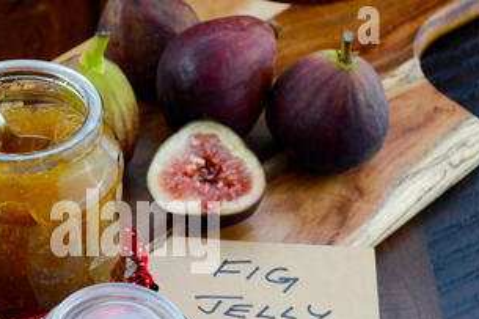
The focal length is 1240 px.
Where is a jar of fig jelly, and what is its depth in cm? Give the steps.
Position in the image: (19, 189)
Edges: (3, 318), (35, 63)
Span in pixels = √((35 - 3)² + (318 - 63)²) = 257 px
Physical span ≈ 9.4 cm
Distance = focal length · physical span / span in pixels = 1240 · 9.4 / 257 = 45.4 cm
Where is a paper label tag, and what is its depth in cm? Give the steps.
Position in the image: (278, 296)
Edges: (157, 282), (377, 307)
Span in pixels = √((377 - 157)² + (307 - 282)²) = 221 px
Physical span ≈ 8.9 cm
Distance = focal length · physical span / span in pixels = 1240 · 8.9 / 221 = 49.9 cm
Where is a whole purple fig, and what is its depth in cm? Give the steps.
Position in the image: (329, 110)
Edges: (319, 172), (346, 32)
Span in pixels = √((346 - 319)² + (172 - 32)²) = 143 px
Physical span ≈ 6.1 cm
Distance = focal length · physical span / span in pixels = 1240 · 6.1 / 143 = 52.9 cm
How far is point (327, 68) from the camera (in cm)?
52.8
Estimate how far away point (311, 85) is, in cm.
52.7
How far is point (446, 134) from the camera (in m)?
0.564
